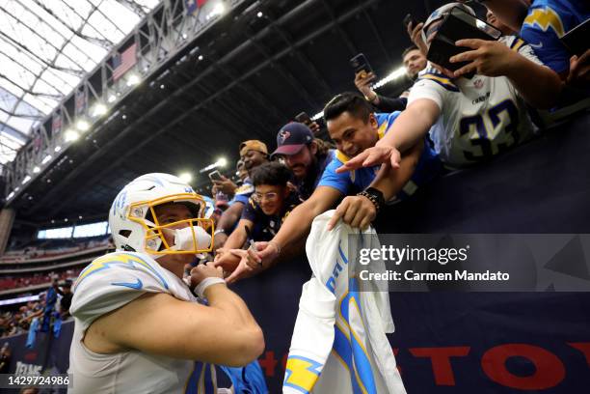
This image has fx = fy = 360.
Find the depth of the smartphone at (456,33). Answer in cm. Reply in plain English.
It's about 85.6cm away.
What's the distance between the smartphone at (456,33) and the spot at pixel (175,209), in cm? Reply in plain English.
~84.8cm
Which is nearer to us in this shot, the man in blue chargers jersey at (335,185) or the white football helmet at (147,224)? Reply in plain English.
Closer: the white football helmet
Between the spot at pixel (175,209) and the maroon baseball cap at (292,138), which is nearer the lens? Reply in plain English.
Pretty sure it's the spot at pixel (175,209).
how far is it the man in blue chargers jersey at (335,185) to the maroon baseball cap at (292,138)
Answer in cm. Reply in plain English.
About 56.8cm apart.
